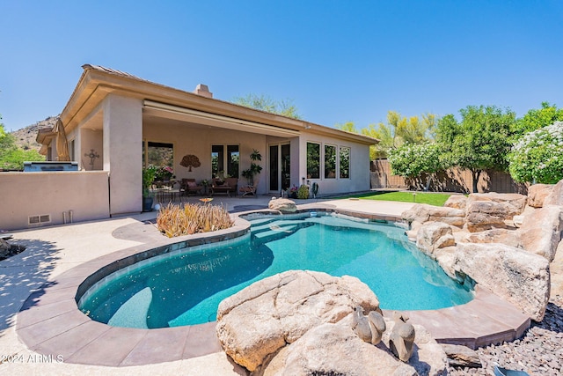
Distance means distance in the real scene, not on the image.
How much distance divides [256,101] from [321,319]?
26.8 meters

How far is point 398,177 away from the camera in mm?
18547

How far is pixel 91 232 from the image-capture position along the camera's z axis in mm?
5176

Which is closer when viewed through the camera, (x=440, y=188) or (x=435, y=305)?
(x=435, y=305)

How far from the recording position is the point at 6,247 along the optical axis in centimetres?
389

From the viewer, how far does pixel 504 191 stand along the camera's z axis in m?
13.8

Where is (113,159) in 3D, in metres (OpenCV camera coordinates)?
(-4.22, -0.70, 6.46)

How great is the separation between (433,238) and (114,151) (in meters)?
7.45

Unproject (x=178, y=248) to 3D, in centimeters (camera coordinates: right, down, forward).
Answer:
(-178, 104, 444)

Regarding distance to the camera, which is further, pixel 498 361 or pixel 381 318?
pixel 498 361

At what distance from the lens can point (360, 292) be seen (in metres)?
2.03

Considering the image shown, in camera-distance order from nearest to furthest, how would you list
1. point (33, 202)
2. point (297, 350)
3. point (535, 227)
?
point (297, 350) → point (535, 227) → point (33, 202)

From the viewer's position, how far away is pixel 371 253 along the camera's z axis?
5129 millimetres

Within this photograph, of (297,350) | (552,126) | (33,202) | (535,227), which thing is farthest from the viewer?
(552,126)

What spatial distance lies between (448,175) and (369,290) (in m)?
17.3

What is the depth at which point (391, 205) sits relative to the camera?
380 inches

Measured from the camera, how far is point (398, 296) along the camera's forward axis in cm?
333

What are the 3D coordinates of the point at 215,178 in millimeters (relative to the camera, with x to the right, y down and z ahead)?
(-3076, -454, 12117)

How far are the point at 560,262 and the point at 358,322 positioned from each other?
3.60 metres

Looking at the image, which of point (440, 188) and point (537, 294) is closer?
point (537, 294)

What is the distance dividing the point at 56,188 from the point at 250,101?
74.0 ft

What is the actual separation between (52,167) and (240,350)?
8547 millimetres

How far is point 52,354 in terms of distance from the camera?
5.70 ft
